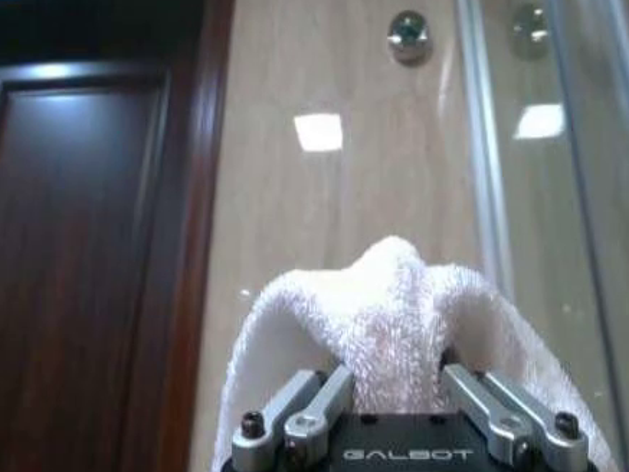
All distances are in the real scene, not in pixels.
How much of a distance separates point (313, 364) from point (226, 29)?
3.226 feet

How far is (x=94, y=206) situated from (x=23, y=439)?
14.86 inches

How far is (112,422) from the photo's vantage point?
0.959 meters

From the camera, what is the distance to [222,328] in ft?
2.898

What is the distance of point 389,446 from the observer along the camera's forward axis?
0.127m

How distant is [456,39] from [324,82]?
304 millimetres

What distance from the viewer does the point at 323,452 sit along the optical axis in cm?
12.6

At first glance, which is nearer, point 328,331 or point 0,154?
point 328,331

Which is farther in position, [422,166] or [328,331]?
[422,166]

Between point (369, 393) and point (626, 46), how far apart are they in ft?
1.390

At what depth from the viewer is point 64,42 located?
50.35 inches

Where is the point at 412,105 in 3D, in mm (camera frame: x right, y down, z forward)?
(209, -206, 962)

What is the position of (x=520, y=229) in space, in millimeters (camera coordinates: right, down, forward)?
(353, -7, 762)

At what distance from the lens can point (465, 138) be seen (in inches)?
36.13

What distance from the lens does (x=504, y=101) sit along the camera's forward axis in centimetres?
81.6

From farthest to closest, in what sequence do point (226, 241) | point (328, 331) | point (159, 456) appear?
1. point (226, 241)
2. point (159, 456)
3. point (328, 331)

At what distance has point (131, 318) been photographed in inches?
40.00

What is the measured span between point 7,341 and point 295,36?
77.7cm

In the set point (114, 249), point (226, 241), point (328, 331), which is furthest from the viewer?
point (114, 249)

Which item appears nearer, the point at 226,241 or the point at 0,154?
the point at 226,241

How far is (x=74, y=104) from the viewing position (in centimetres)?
122.7

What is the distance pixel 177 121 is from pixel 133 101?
0.438ft

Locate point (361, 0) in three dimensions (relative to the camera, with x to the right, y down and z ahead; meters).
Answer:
(0.113, -0.412, 1.065)
